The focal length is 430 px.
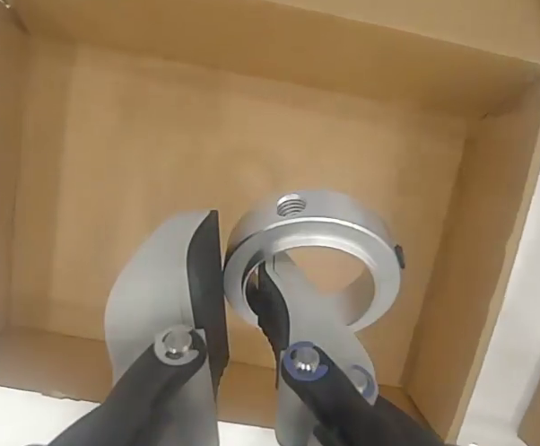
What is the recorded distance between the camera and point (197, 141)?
29.2cm

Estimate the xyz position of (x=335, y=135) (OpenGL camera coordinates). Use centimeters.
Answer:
(4.4, 5.9, -29.7)

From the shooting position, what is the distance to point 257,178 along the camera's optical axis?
297 mm

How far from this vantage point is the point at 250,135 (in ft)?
0.964

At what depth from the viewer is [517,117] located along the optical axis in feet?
0.844

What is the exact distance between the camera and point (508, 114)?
0.267 metres

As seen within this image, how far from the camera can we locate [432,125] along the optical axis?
299 millimetres

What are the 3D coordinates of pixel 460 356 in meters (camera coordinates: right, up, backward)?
(0.117, -0.082, -0.264)

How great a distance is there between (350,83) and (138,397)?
24.9 cm

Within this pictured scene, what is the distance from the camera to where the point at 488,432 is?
0.334 meters

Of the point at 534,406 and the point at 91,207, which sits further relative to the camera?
the point at 534,406

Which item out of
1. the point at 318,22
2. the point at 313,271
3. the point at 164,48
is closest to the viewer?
the point at 318,22

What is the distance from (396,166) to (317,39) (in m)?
0.103

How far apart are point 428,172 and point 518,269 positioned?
102 millimetres

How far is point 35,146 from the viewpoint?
28.4 cm

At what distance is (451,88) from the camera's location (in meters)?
0.270

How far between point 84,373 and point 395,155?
0.828ft

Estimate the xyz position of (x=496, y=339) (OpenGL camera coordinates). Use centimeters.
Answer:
(17.2, -8.8, -32.5)

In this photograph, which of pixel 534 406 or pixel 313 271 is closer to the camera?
pixel 313 271

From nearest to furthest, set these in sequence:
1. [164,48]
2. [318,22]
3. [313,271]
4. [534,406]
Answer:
1. [318,22]
2. [164,48]
3. [313,271]
4. [534,406]

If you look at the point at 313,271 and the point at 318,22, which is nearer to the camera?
the point at 318,22

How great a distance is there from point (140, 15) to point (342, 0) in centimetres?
11.2

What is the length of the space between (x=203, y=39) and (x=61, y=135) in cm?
11.5
